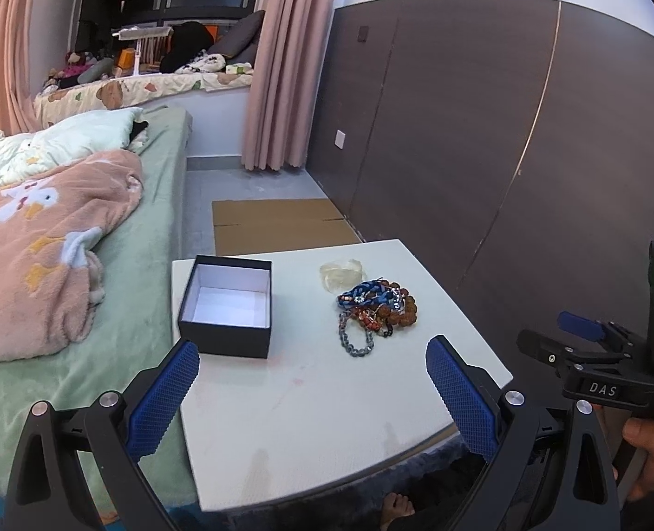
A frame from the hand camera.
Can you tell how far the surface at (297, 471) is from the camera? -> around 9.0 inches
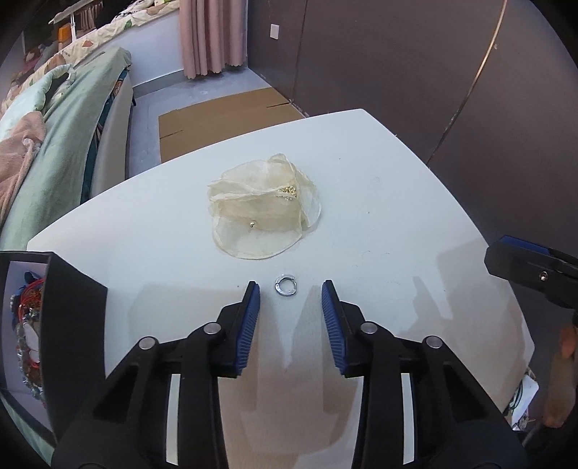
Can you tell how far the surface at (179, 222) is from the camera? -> around 5.8 inches
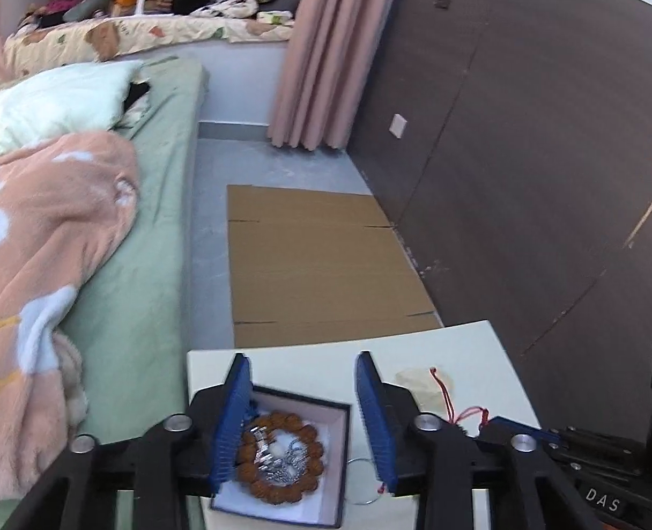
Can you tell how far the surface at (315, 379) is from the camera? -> around 13.9 inches
